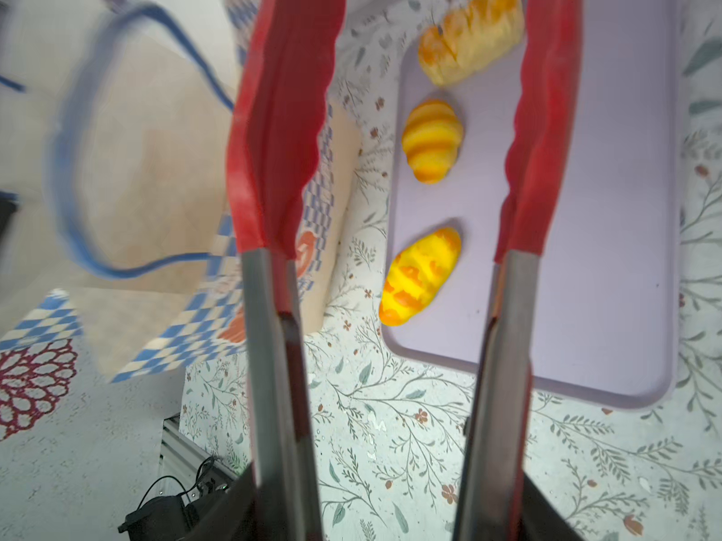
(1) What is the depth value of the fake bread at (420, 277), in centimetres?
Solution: 32.0 centimetres
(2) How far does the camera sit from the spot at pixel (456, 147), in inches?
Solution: 12.9 inches
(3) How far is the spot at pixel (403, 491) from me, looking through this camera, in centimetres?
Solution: 35.1 centimetres
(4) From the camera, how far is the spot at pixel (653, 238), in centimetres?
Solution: 22.4 centimetres
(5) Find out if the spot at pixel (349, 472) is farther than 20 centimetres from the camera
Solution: yes
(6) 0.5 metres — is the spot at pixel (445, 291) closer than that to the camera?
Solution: yes
